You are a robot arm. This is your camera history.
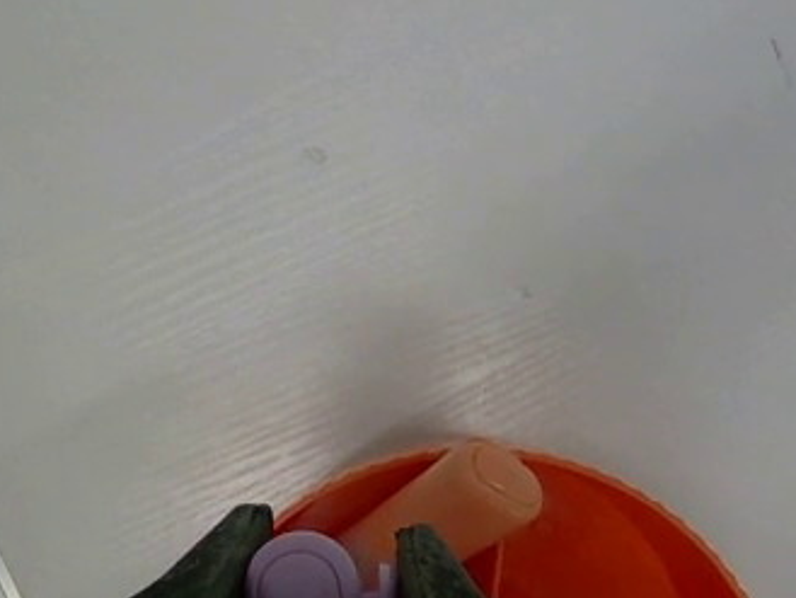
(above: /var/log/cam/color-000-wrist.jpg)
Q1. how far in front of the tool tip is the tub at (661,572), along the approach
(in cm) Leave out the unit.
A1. 4.9

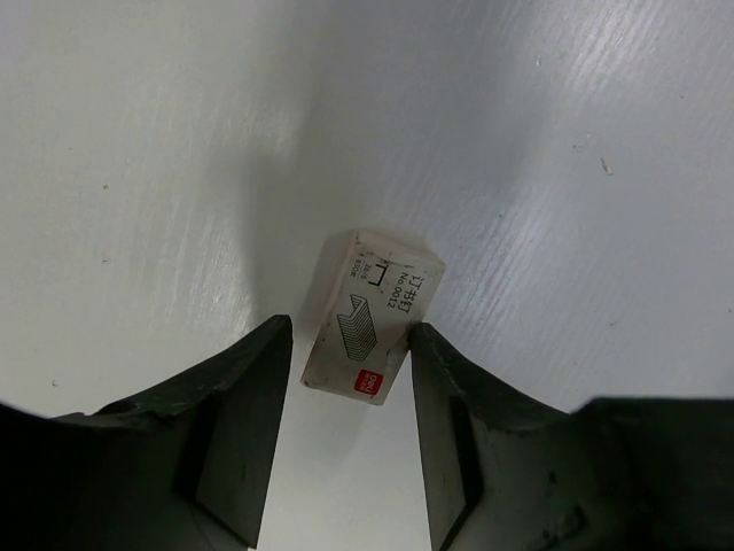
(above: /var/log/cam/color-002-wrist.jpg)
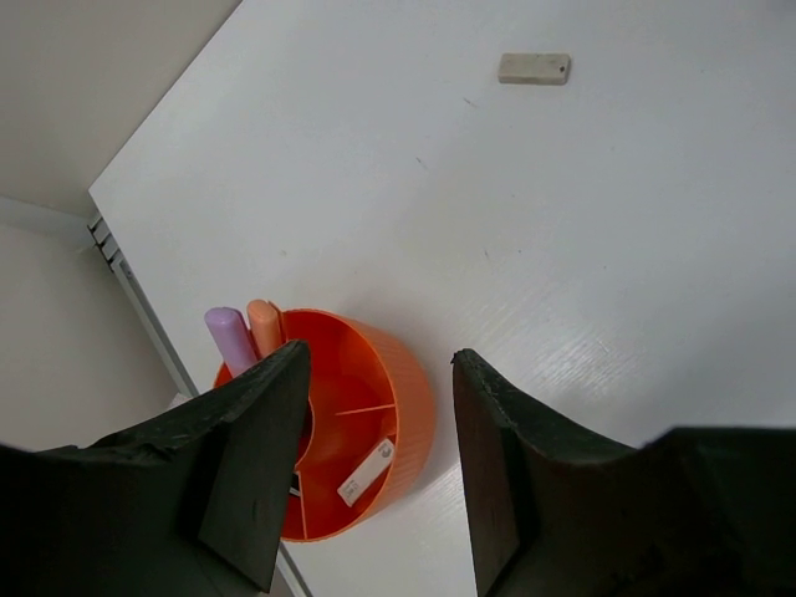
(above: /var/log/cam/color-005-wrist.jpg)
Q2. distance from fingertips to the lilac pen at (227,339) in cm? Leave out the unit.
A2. 19.4

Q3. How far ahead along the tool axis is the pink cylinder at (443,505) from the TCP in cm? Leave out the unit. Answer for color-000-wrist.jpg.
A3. 3.5

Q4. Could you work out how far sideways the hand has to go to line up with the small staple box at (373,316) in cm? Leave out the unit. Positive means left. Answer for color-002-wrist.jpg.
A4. -0.8

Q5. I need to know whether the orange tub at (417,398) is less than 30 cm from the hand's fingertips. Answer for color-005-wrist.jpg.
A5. Yes

